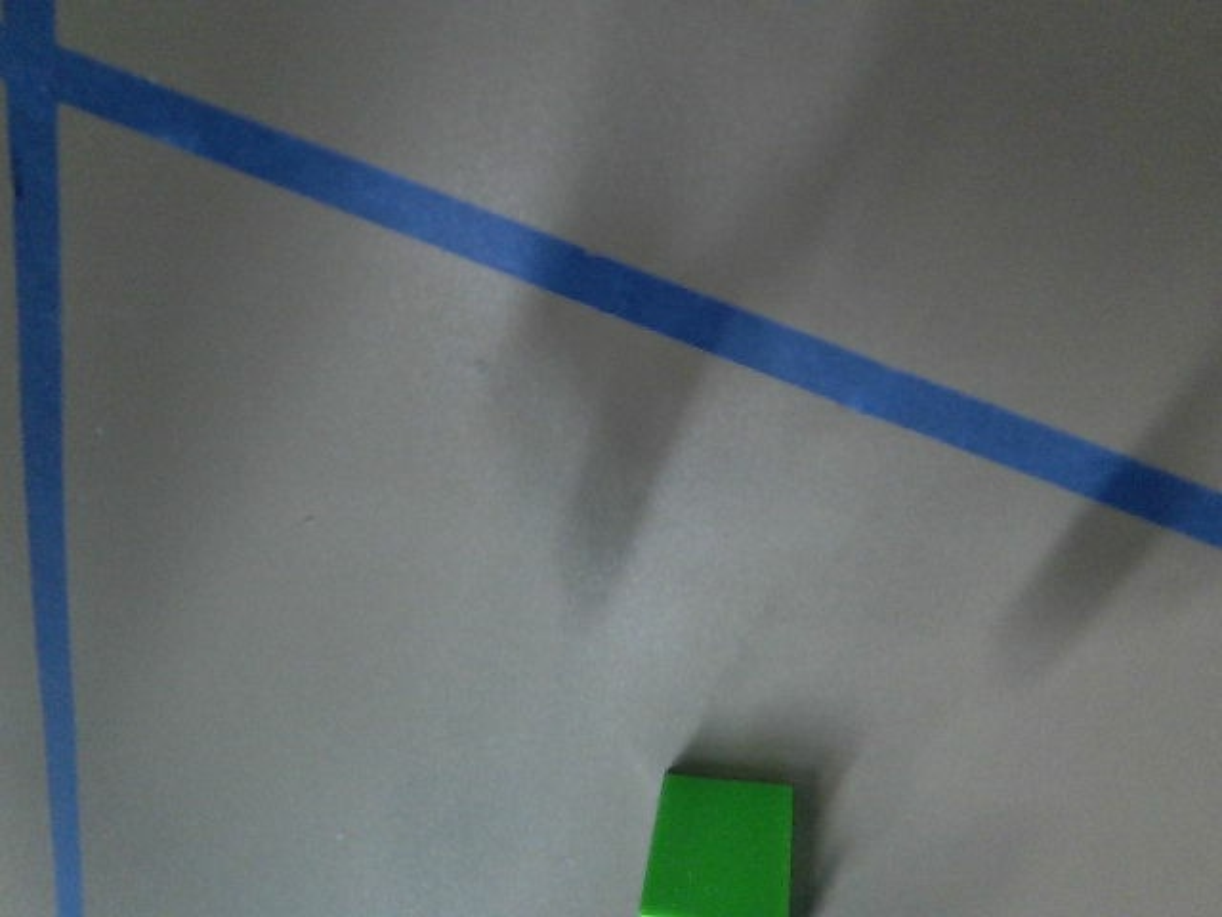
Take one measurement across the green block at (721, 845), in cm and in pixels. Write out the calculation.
Actual size ≈ 3.2 cm
Edge pixels: (654, 844), (791, 848)
Size in pixels = √((791 − 654)² + (848 − 844)²) = 137 px
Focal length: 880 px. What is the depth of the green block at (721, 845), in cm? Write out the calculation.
Depth = focal length × actual size / size in pixels = 880 × 3.2 / 137 = 20.6 cm
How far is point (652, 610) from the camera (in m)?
0.202
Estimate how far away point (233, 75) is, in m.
0.159
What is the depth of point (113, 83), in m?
0.162
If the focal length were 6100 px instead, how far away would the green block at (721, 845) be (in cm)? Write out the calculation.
Depth = focal length × actual size / size in pixels = 6100 × 3.2 / 137 = 142.5 cm
